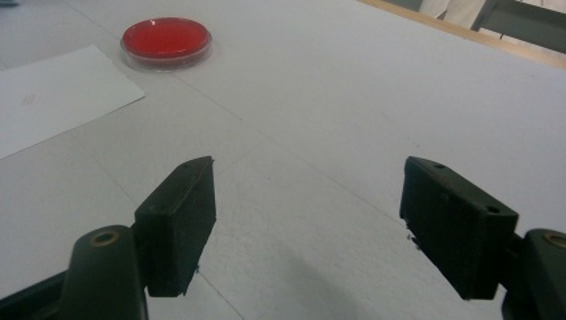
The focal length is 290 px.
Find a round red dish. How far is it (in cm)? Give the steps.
Location: (163, 42)
Edge pixels: (122, 42), (208, 42)
Span in the image = 208 - 122 = 86 px
True span ~ 7.5 cm
Distance = focal length * true span / span in the image = 290 * 7.5 / 86 = 25.3 cm
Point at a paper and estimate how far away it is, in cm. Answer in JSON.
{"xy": [63, 90], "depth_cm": 22.4}
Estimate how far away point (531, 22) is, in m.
1.203
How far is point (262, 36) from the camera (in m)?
0.309
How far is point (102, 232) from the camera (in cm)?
6.5
